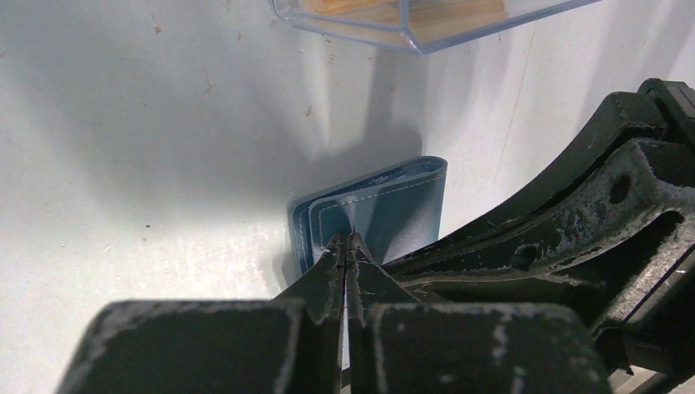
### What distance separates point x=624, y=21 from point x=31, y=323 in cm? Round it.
around 35 cm

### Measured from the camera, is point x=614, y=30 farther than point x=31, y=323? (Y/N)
Y

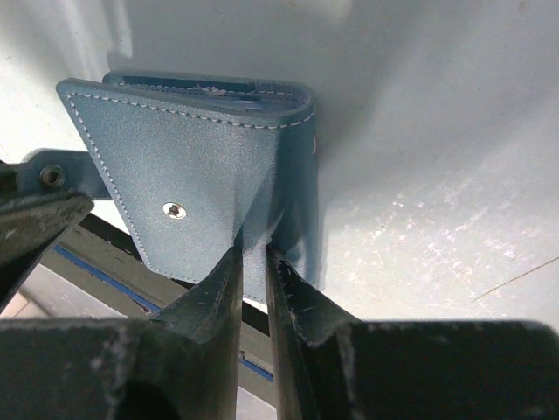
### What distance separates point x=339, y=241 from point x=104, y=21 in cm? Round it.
around 11 cm

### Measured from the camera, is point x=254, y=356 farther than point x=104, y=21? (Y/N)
Y

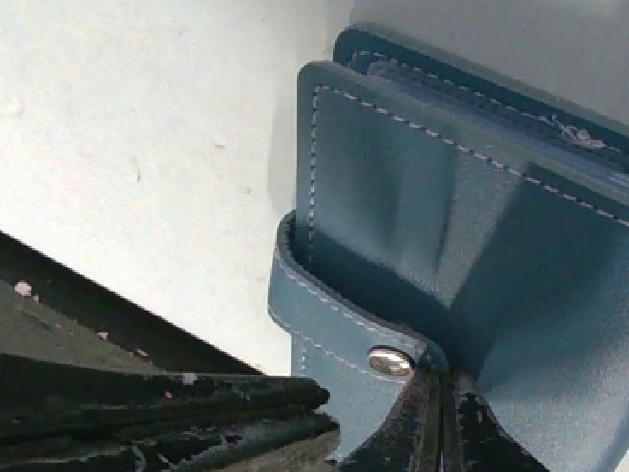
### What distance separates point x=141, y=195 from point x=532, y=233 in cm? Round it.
around 11 cm

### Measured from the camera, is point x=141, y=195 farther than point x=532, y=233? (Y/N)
Y

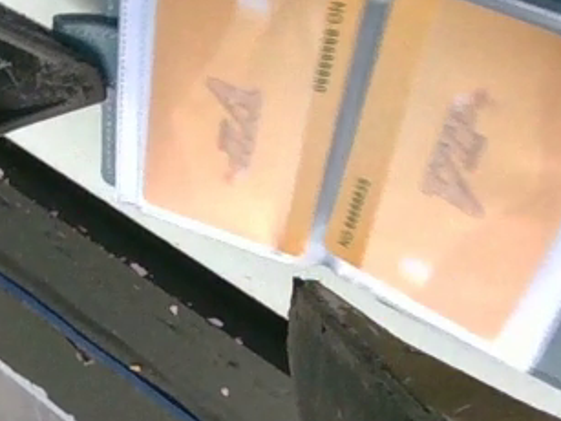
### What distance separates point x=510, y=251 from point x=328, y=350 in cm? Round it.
around 10 cm

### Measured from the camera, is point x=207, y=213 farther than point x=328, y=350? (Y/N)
Y

